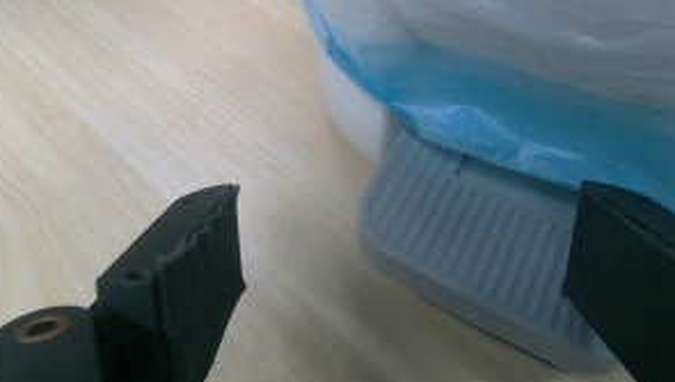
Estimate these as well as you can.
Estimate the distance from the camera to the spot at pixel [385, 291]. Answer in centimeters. 13.1
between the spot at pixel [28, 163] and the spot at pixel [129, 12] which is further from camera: spot at pixel [129, 12]
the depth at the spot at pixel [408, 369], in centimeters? 12.1
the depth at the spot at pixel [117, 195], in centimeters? 14.6
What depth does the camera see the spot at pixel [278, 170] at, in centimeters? 15.3
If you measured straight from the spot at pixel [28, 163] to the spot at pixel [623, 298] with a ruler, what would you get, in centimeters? 15.8
